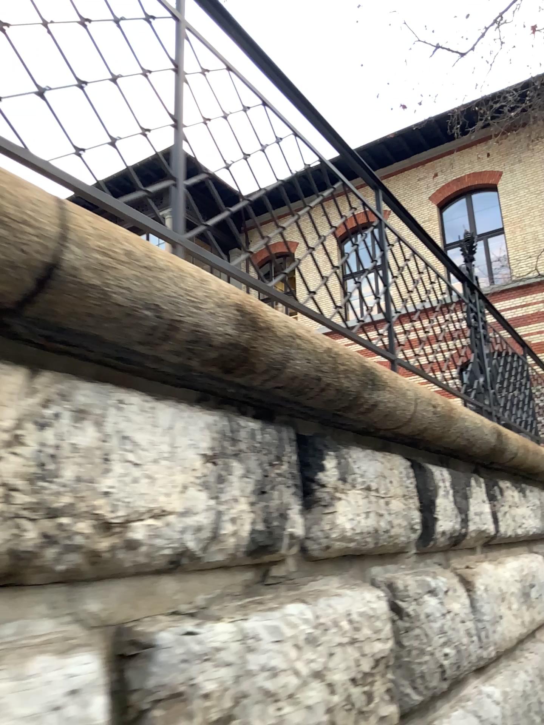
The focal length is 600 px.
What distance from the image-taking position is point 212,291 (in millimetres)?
1151

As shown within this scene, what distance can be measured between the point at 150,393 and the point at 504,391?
324 centimetres

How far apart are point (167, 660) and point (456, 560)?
5.82ft

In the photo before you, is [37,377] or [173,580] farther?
[173,580]

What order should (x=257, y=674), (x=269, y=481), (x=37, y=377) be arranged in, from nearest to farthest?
(x=37, y=377) → (x=257, y=674) → (x=269, y=481)

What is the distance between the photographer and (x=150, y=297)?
40.0 inches

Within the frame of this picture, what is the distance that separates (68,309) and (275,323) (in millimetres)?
500

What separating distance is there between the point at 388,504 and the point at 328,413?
0.42 m

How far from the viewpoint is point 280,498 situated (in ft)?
4.73

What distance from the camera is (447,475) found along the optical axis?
247 cm

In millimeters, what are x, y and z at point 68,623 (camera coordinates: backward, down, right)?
(-943, 421, -318)

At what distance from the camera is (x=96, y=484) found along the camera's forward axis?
38.7 inches

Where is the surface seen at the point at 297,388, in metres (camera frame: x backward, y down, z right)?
(-1.50, 0.08, 0.07)

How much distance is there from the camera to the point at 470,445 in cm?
256

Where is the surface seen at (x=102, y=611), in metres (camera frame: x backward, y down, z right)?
(-1.00, 0.43, -0.28)

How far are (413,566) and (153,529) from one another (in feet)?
4.29

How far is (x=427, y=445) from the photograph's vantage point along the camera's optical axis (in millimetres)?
2326

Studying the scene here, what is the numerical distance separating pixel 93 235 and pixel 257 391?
2.17 ft

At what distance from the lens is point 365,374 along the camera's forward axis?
1.71 metres

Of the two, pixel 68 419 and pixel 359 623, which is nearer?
pixel 68 419

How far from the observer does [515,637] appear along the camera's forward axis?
9.12ft

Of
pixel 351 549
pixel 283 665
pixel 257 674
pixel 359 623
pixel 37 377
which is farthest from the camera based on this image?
pixel 351 549

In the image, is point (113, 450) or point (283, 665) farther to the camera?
point (283, 665)
